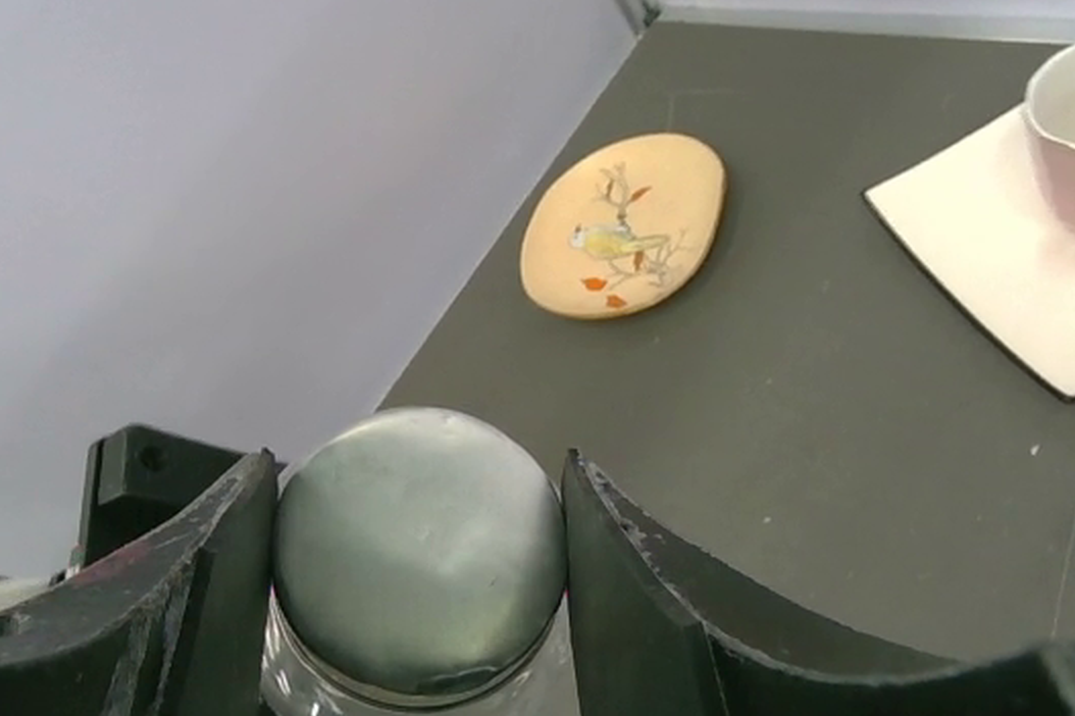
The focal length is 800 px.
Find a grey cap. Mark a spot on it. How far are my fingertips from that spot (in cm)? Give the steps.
Where the fingertips would meet: pixel (426, 472), depth ≈ 14.9 cm
Grey cap: pixel (421, 561), depth ≈ 13.5 cm
Forward = object depth − fingertip depth = 13.5 − 14.9 = -1.4 cm
Right of the fingertips ≈ -0.1 cm
Down from the fingertips ≈ 1.3 cm
Straight-line distance = √(forward² + right² + down²) = √((-1.4)² + (-0.1)² + 1.3²) = 1.9 cm
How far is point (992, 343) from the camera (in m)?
0.512
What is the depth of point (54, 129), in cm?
61.5
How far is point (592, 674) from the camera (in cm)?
11.9
